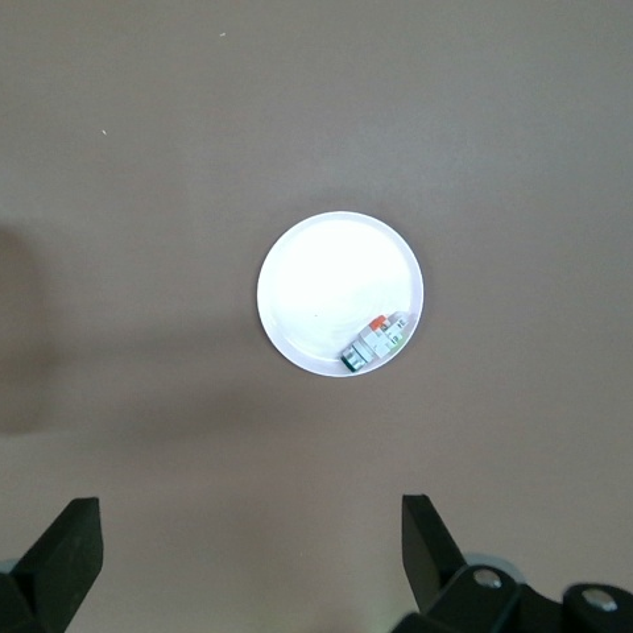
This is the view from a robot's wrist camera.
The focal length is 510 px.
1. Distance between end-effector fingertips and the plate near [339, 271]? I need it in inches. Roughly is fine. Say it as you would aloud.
seventeen inches
